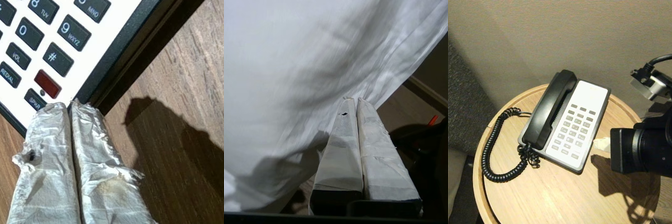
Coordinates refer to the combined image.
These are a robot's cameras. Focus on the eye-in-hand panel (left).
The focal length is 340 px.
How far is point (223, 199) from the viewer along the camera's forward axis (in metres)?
0.18

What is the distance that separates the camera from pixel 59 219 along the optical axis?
0.246 feet

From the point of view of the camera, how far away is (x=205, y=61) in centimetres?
16.9

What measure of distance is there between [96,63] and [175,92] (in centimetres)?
4.6

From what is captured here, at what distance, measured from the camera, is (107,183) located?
3.44 inches

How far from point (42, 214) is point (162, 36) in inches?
4.87

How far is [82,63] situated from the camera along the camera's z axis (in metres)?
0.16

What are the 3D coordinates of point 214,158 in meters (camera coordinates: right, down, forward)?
(0.048, 0.023, 0.177)

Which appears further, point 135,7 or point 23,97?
point 23,97

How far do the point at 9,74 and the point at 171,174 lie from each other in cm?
9.9

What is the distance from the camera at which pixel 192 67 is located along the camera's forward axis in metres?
0.17

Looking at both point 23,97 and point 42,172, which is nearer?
point 42,172

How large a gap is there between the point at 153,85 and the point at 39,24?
0.06 metres

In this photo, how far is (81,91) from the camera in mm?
159

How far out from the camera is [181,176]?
18.4 cm

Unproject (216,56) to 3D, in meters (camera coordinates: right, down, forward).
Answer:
(0.045, -0.024, 0.167)
